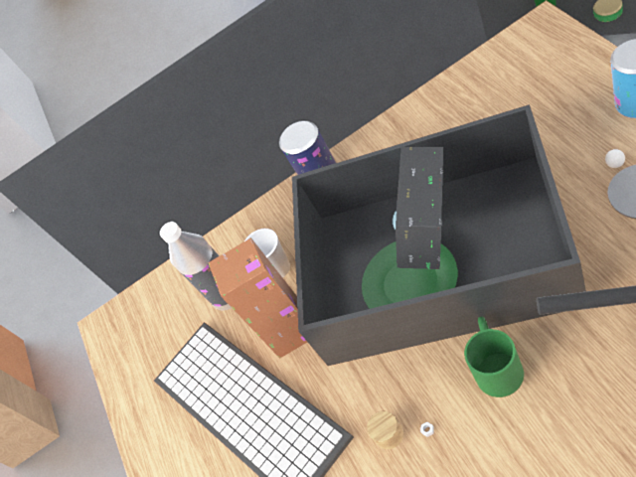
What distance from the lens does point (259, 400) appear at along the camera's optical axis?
3.850 ft

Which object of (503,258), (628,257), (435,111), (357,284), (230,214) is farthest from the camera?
(230,214)

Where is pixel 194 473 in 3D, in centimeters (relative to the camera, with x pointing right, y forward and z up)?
(-19.1, 116.1, -36.3)

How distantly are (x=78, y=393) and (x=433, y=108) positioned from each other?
1524 mm

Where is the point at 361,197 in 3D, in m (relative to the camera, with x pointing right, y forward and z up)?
(0.075, 1.309, 0.072)

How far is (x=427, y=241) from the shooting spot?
3.538 feet

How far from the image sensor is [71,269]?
105.05 inches

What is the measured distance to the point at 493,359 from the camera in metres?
1.080

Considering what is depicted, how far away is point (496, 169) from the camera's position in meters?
1.267

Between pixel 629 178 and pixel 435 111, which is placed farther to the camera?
pixel 435 111

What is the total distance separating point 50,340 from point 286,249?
1473mm

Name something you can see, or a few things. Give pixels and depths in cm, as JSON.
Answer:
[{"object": "keyboard", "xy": [251, 409], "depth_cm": 116.9}, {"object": "box", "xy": [258, 296], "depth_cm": 109.4}, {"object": "can", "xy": [305, 147], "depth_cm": 131.4}, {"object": "cylinder", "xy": [385, 429], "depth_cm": 105.0}]

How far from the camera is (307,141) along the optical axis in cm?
131.7

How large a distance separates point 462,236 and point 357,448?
37.9 cm

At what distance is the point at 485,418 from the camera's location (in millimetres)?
1040

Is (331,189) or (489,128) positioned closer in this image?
(489,128)

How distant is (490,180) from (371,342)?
35.4 cm

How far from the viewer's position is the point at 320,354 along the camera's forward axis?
3.762 ft
